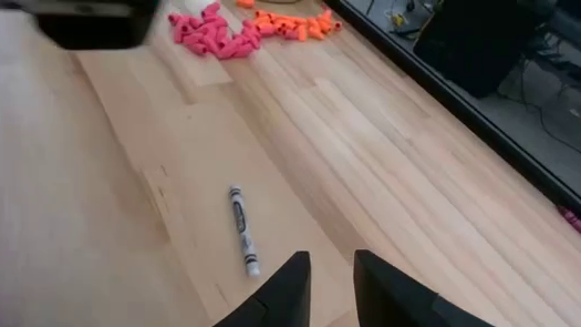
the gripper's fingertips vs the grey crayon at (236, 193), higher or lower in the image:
Lower
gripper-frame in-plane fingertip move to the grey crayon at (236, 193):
Left 65 mm / down 41 mm
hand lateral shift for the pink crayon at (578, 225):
Right 285 mm
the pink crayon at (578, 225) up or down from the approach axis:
Down
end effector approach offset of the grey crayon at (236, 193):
182 mm
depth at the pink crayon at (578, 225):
382 mm
